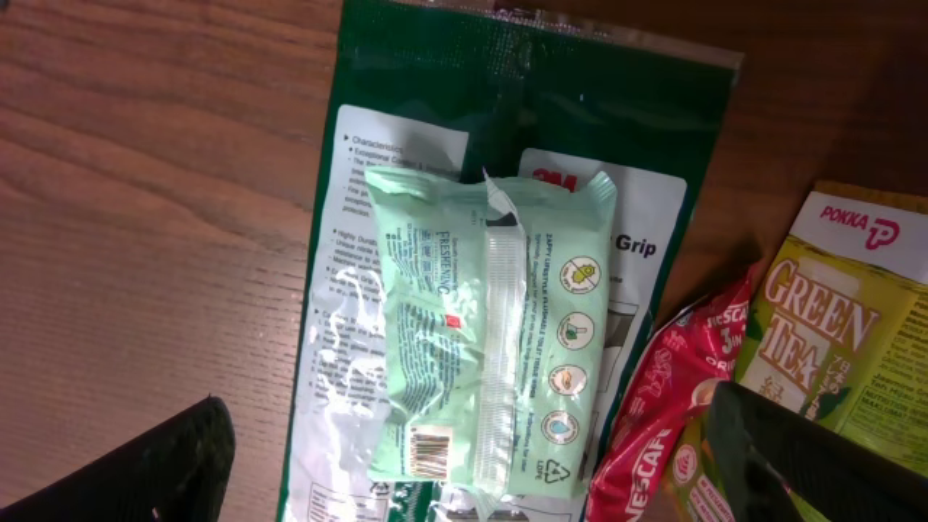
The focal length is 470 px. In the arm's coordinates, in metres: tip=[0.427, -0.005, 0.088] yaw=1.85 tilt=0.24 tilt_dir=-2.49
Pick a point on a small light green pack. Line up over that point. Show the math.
Small light green pack: pixel (495, 245)
Spot straight below the gripper: (476, 329)
Offset right in the picture ~ 0.006 m
Offset up in the picture ~ 0.027 m
Picture right, in the arm's axes = (cos(yaw), sin(yaw)) = (cos(1.85), sin(1.85)) = (-0.276, 0.961)
Picture up, in the arm's axes = (-sin(yaw), cos(yaw)) = (-0.961, -0.276)
Move = offset right * picture right + offset up * picture up = 0.006 * (-0.276, 0.961) + 0.027 * (-0.961, -0.276) = (-0.028, -0.002) m
Goal = tip + move = (0.427, -0.005) + (-0.028, -0.002) = (0.399, -0.007) m
Distance to move = sqrt((-0.028)**2 + (-0.002)**2) = 0.028 m
Lined up before the move (within 0.02 m)? 0.028 >= 0.02, so no
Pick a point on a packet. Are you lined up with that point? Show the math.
Packet: pixel (688, 361)
Spot straight below the gripper: (476, 329)
Offset right in the picture ~ 0.077 m
Offset up in the picture ~ -0.019 m
Picture right, in the arm's axes = (cos(yaw), sin(yaw)) = (cos(1.85), sin(1.85)) = (-0.276, 0.961)
Picture up, in the arm's axes = (-sin(yaw), cos(yaw)) = (-0.961, -0.276)
Move = offset right * picture right + offset up * picture up = 0.077 * (-0.276, 0.961) + (-0.019) * (-0.961, -0.276) = (-0.003, 0.079) m
Goal = tip + move = (0.427, -0.005) + (-0.003, 0.079) = (0.424, 0.074) m
Distance to move = sqrt((-0.003)**2 + 0.079**2) = 0.079 m
Lined up (within 0.02 m)? 0.079 >= 0.02, so no
